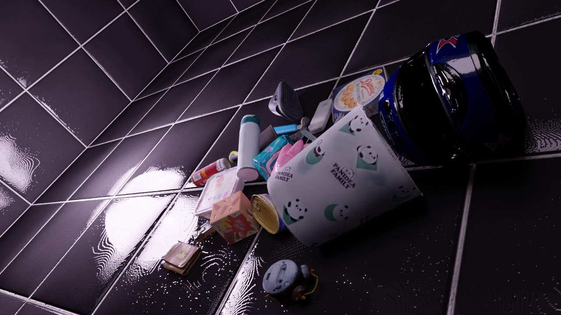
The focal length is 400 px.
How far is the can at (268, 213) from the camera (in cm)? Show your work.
Edges: (255, 194), (276, 233)
Real size across the line of sight ≈ 11.1 cm
Size in pixels = √((276 - 255)² + (233 - 194)²) = 44 px
Distance = focal length × real size / size in pixels = 400 × 11.1 / 44 = 100.9 cm
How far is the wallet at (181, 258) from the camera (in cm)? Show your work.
Edges: (190, 244), (171, 271)
Real size across the line of sight ≈ 9.2 cm
Size in pixels = √((190 - 171)² + (271 - 244)²) = 33 px
Distance = focal length × real size / size in pixels = 400 × 9.2 / 33 = 111.5 cm
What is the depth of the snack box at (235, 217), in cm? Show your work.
Edges: (210, 224), (250, 206)
Real size across the line of sight ≈ 11.7 cm
Size in pixels = √((250 - 210)² + (224 - 206)²) = 44 px
Distance = focal length × real size / size in pixels = 400 × 11.7 / 44 = 106.4 cm
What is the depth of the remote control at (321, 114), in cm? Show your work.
Edges: (329, 98), (313, 134)
Real size across the line of sight ≈ 12.3 cm
Size in pixels = √((329 - 313)² + (134 - 98)²) = 39 px
Distance = focal length × real size / size in pixels = 400 × 12.3 / 39 = 126.2 cm
